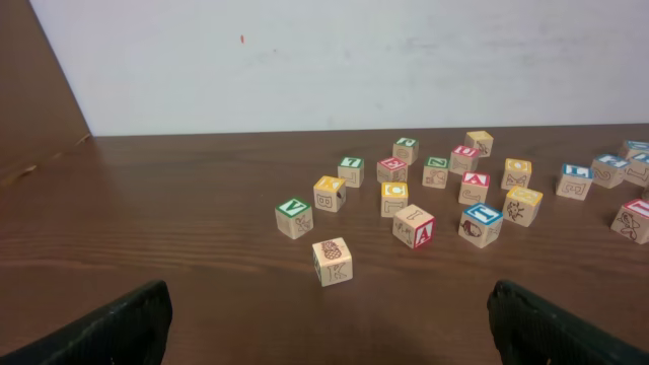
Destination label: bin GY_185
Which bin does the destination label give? Bin GY_185
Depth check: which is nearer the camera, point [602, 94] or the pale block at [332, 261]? The pale block at [332, 261]
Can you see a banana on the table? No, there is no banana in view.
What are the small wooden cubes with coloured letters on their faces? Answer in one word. Blocks
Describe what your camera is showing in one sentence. Wooden letter blocks are scattered over a dark brown surface in front of a white wall, with two black gripper fingers at the bottom edge.
